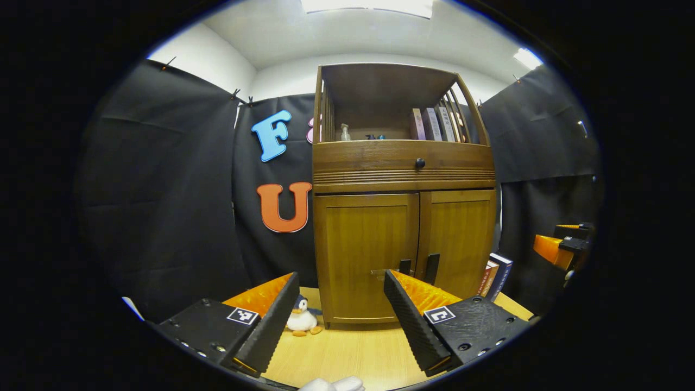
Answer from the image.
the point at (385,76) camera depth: 0.53 m.
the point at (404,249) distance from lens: 0.43 m.
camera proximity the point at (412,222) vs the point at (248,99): The point at (412,222).
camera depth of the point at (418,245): 0.43 m.
